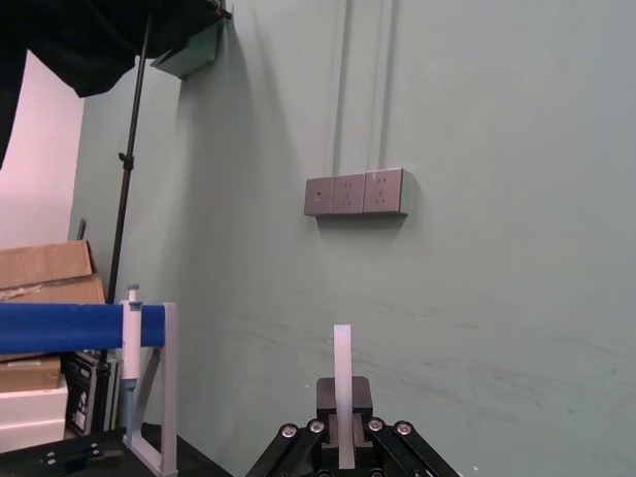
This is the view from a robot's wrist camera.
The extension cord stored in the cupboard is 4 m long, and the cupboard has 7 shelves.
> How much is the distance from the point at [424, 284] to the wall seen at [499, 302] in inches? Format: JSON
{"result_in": 5.6}
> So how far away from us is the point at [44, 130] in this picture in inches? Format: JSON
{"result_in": 90.6}
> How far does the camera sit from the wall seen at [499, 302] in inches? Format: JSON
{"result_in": 26.4}
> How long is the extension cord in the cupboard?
The extension cord is 4 m long.
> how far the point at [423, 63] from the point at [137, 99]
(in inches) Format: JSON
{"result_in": 30.5}
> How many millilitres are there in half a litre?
500 millilitres
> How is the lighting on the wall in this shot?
The light is soft and fairly dim, with gentle shadows on the wall.
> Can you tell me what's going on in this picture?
A black gripper holds up a pale upright stick in front of a light green wall with a row of outlets, while a pipette-like tool hangs by a blue bar and cardboard boxes are stacked on the left.
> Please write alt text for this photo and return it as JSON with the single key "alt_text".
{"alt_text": "A black gripper holding a pale stick upright near a light green wall with outlets, with a blue bar and stacked boxes on the left"}
